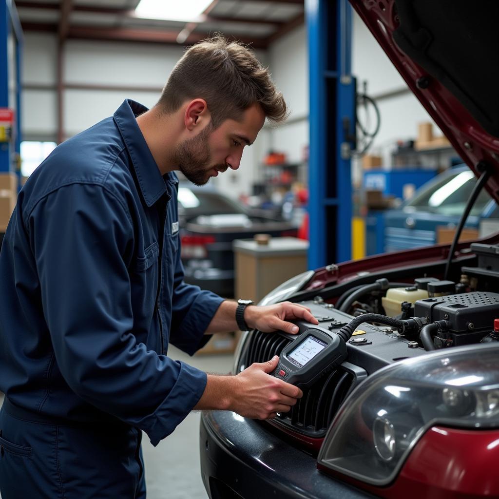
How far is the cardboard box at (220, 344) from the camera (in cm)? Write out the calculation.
Edge pixels: (196, 355), (240, 334)
Physical size ≈ 35.8 cm
Apparent size = √((240 − 196)² + (355 − 334)²) = 49 px
Focal length ≈ 600 px
Depth = focal length × physical size ÷ apparent size = 600 × 35.8 ÷ 49 = 438.4 cm
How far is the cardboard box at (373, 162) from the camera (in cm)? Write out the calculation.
Edge pixels: (361, 162), (382, 162)
Physical size ≈ 35.7 cm
Apparent size = 382 − 361 = 21 px
Depth = focal length × physical size ÷ apparent size = 600 × 35.7 ÷ 21 = 1020.0 cm
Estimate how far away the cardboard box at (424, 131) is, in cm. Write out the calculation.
Edge pixels: (425, 121), (425, 141)
Physical size ≈ 28.5 cm
Apparent size = 141 − 121 = 20 px
Depth = focal length × physical size ÷ apparent size = 600 × 28.5 ÷ 20 = 855.0 cm
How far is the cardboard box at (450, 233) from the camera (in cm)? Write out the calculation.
Edge pixels: (436, 235), (478, 235)
Physical size ≈ 30.2 cm
Apparent size = 478 − 436 = 42 px
Depth = focal length × physical size ÷ apparent size = 600 × 30.2 ÷ 42 = 431.4 cm
